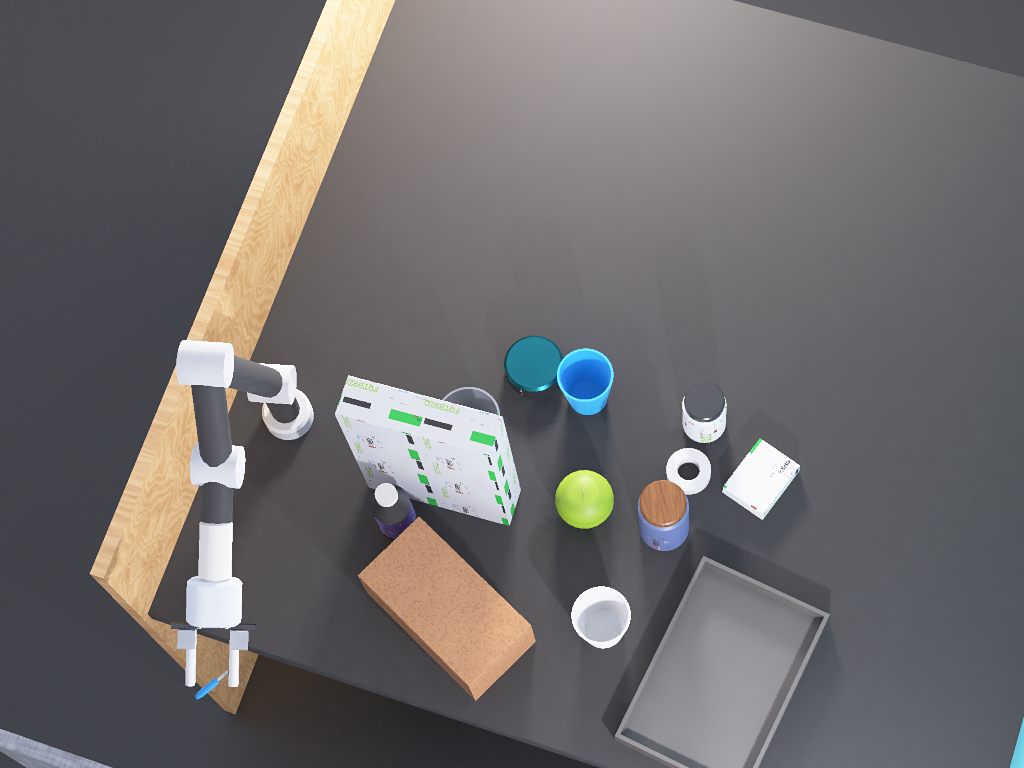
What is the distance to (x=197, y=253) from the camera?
4.079m

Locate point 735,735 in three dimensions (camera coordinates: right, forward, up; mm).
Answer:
(301, 3046, -473)

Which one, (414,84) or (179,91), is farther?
(179,91)

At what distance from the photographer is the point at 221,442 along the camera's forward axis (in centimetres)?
278.7

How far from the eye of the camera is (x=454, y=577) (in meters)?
3.051

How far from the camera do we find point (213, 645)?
354.0cm

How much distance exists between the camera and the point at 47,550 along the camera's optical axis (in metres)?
3.912

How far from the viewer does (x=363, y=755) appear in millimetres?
3751

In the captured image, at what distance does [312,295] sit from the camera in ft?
10.865

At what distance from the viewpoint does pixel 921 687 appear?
3052 mm

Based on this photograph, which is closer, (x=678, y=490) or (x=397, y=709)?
(x=678, y=490)

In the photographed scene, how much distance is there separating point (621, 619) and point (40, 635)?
1.228 metres

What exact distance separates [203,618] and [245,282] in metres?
0.543

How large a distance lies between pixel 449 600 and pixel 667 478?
0.365 meters

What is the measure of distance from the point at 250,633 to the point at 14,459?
99.3 cm

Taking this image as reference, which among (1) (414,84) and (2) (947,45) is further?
(2) (947,45)

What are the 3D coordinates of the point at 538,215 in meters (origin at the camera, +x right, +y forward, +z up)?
(0.039, 3.327, 0.248)

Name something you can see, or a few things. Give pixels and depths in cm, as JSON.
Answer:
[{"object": "can", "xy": [533, 366], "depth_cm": 321.1}]
